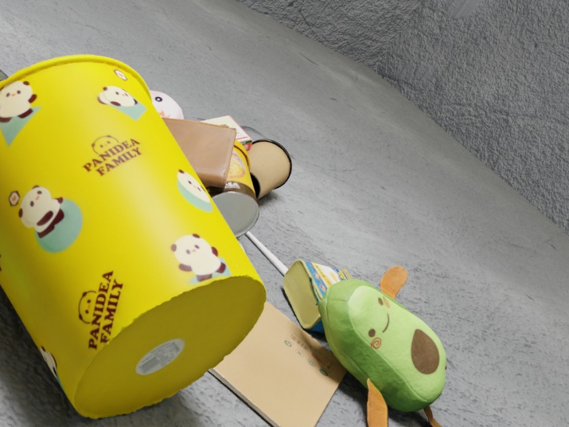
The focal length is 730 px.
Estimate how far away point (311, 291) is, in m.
0.949
